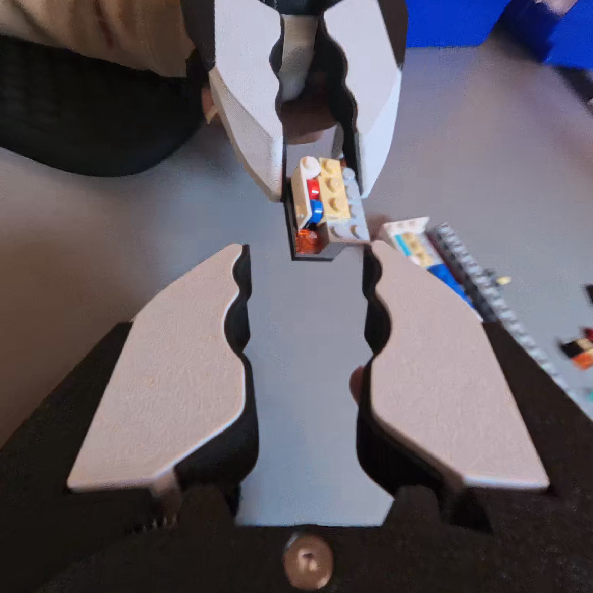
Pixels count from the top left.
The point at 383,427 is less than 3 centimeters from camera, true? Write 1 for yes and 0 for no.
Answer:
0
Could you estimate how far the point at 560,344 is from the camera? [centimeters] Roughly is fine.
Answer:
23 centimeters.
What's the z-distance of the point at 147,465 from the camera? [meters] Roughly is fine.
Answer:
0.07 meters.
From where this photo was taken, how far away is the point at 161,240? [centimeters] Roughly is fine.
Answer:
23 centimeters.
